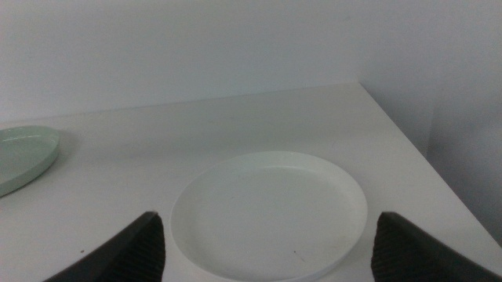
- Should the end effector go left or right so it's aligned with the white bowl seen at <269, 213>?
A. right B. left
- A. right
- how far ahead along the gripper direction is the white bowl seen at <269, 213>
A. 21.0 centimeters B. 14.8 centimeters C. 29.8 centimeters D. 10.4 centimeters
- A. 21.0 centimeters
